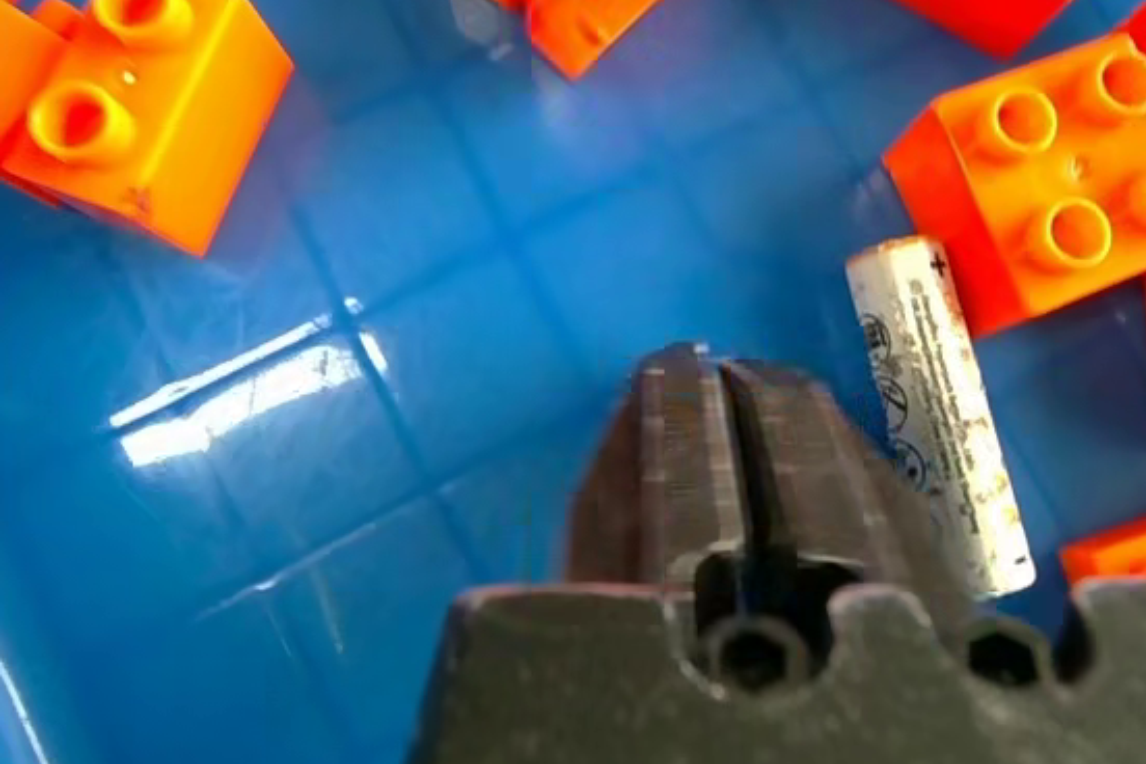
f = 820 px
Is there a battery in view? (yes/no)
yes
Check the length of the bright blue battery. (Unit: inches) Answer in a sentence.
I'd need a view that shows the bright blue battery, and this one doesn't.
